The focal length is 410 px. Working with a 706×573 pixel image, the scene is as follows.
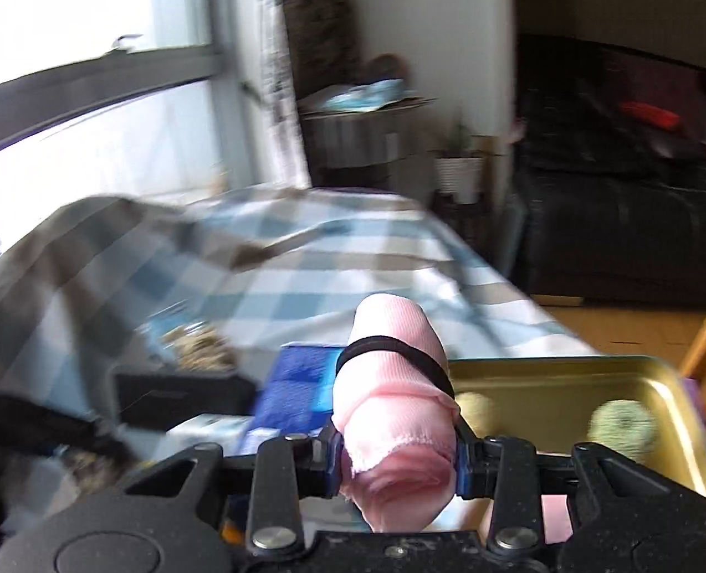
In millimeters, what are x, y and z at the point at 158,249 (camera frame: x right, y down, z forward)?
(-323, -65, 631)

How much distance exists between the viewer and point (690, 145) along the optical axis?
109.4cm

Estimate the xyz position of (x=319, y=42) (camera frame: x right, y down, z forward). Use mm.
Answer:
(-119, -738, 1096)

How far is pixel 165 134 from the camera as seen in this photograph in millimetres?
1295

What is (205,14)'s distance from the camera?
1.16 metres

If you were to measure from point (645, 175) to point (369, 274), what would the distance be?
1019 millimetres

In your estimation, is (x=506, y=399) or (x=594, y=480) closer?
(x=594, y=480)

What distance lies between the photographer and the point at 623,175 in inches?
39.36

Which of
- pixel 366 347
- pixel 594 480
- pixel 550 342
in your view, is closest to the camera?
pixel 594 480

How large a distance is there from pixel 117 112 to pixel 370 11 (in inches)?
32.39

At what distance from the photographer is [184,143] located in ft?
4.59

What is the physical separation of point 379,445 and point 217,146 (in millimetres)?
1556

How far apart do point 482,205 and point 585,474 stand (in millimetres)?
1199

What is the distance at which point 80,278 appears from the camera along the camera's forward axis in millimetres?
487

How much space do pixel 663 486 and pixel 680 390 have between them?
33.7 centimetres

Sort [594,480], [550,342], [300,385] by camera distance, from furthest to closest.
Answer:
[550,342], [300,385], [594,480]

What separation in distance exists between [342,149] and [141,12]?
0.77 meters

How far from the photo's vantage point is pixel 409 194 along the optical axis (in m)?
1.30

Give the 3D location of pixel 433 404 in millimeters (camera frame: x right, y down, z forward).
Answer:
(22, 32, 108)

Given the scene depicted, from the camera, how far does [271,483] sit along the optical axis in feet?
0.23

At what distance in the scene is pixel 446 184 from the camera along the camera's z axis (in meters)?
1.18

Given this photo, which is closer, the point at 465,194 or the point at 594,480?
the point at 594,480

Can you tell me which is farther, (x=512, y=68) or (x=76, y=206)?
(x=512, y=68)
